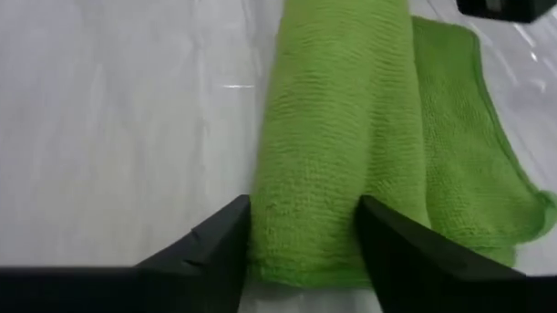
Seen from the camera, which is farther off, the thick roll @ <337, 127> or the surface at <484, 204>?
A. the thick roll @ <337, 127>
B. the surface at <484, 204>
B. the surface at <484, 204>
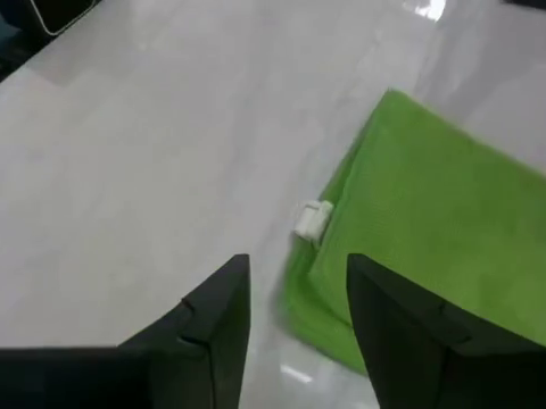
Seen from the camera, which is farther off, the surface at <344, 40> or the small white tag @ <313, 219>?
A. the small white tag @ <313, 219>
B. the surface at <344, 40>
B. the surface at <344, 40>
